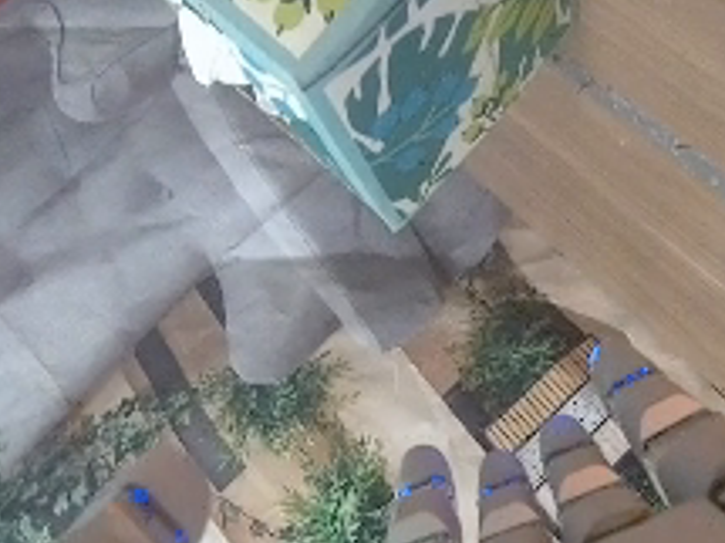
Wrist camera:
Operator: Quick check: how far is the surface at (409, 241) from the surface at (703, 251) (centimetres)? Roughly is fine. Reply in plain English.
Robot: The surface at (409, 241) and the surface at (703, 251) sit about 32 centimeters from each other.
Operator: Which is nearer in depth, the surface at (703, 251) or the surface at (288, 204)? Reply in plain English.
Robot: Comparing how far the surface at (703, 251) and the surface at (288, 204) are from the camera, the nearer is the surface at (703, 251).
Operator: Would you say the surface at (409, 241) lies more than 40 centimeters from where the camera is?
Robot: yes
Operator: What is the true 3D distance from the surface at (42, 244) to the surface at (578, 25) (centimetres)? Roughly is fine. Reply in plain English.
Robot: A string stretched from the surface at (42, 244) to the surface at (578, 25) would measure 61 centimeters.
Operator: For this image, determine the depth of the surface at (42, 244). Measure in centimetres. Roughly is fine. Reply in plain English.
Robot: Seen from the camera, the surface at (42, 244) lies at a depth of 80 centimeters.
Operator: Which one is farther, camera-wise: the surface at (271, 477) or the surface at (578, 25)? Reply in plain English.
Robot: Given the surface at (271, 477) and the surface at (578, 25), the farther one from the lens is the surface at (271, 477).
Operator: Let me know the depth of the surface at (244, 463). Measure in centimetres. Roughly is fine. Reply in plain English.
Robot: The estimated depth of the surface at (244, 463) from the camera is 63 centimeters.
